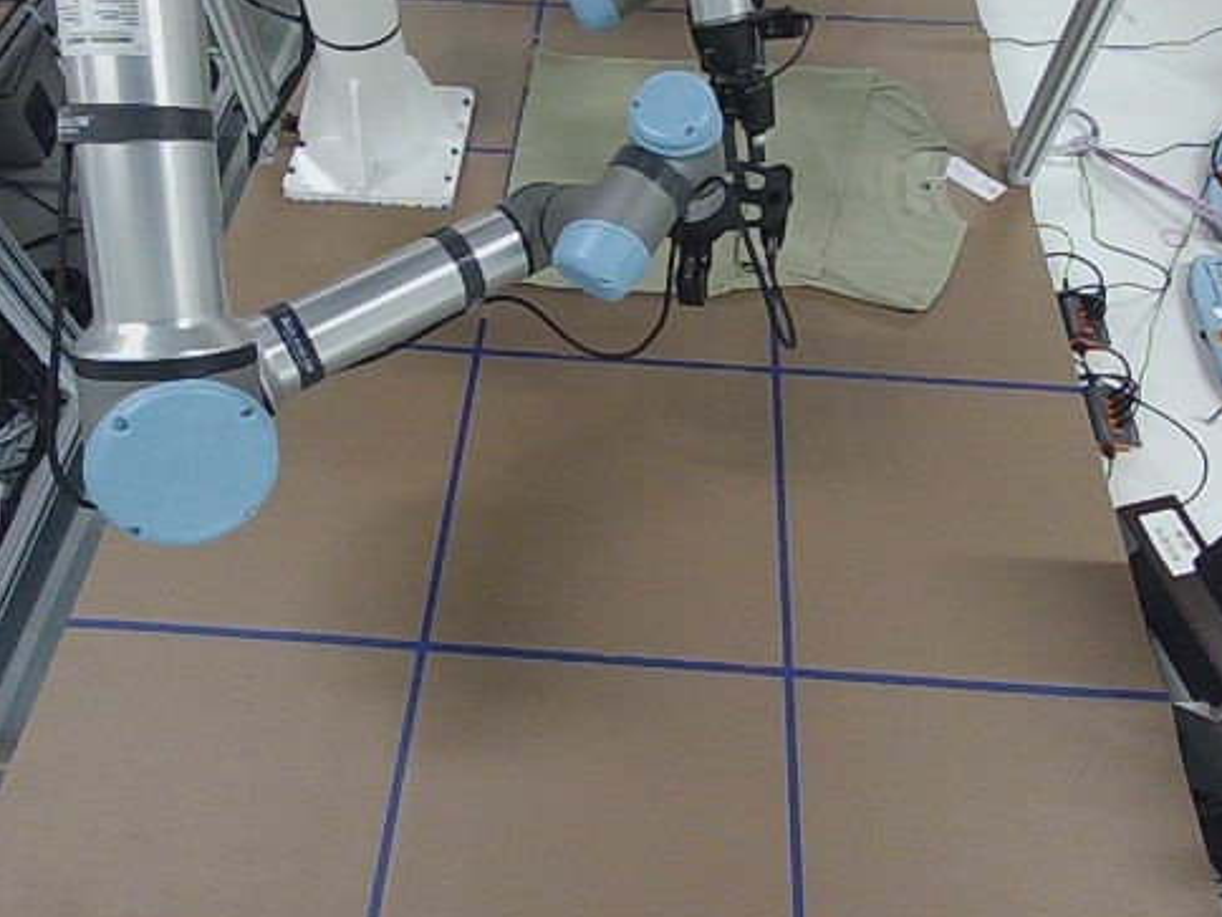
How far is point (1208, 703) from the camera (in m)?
1.071
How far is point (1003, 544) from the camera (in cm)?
109.0
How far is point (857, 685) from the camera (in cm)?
100.1
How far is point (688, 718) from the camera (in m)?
0.979
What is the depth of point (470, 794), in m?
0.935
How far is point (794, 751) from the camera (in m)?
0.958
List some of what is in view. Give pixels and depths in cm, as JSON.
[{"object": "black labelled box", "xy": [1205, 663], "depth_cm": 106.5}]
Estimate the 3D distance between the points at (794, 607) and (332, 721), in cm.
51.3
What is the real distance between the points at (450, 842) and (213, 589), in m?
0.392
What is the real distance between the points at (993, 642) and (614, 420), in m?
0.506
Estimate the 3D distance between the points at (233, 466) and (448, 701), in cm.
47.5
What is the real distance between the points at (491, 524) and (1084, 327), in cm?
91.8
